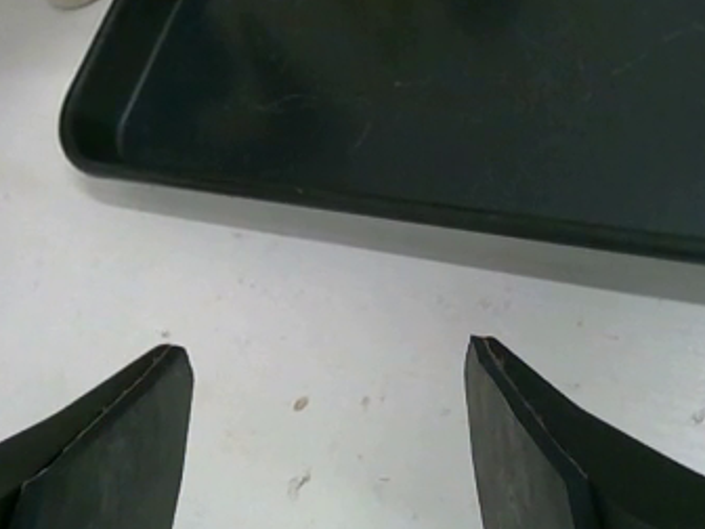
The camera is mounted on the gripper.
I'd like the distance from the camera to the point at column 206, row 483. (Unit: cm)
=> 29.5 cm
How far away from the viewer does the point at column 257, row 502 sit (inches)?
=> 11.2 in
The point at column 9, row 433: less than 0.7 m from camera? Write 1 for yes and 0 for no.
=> 1
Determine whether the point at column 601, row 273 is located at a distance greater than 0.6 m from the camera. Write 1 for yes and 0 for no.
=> 0
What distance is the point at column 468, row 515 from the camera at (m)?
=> 0.253 m
